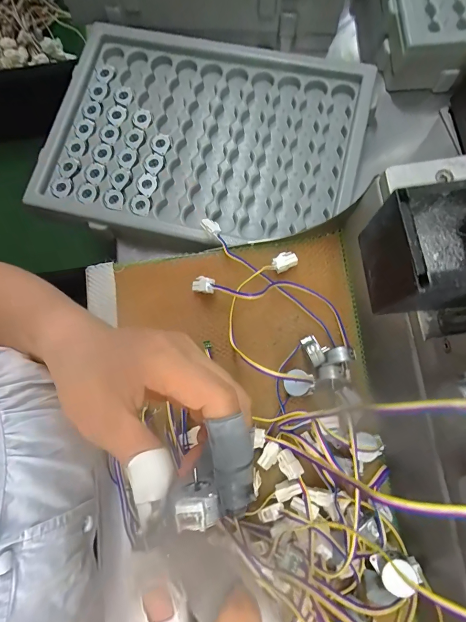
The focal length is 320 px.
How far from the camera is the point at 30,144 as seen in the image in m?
0.694

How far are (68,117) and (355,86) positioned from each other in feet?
1.291

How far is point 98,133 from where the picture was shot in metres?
0.426

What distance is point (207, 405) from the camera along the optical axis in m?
0.132

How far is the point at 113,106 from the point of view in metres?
0.434

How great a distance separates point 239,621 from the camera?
10.5 centimetres

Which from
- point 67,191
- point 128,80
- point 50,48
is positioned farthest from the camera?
point 50,48

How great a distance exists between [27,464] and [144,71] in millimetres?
514

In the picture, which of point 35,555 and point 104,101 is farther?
point 104,101

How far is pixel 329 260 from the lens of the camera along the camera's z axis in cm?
31.8

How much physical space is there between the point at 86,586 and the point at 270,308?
0.840ft

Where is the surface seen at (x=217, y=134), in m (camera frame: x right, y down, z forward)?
(-0.020, -0.237, 0.425)

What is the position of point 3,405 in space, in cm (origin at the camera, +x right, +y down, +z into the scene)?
(-13.6, 5.6, 18.6)

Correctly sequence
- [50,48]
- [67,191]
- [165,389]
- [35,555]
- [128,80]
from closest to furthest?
1. [165,389]
2. [35,555]
3. [67,191]
4. [128,80]
5. [50,48]

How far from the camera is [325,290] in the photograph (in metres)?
0.318

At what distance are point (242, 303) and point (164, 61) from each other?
39.1cm

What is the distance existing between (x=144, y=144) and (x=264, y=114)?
0.165 meters

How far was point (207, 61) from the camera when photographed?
455 mm

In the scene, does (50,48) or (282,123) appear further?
(50,48)

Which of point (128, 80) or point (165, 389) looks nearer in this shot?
point (165, 389)

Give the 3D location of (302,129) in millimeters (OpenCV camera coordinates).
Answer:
(92, -240, 419)

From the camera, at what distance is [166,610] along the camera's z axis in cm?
10.5

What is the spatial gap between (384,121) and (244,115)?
0.215 metres
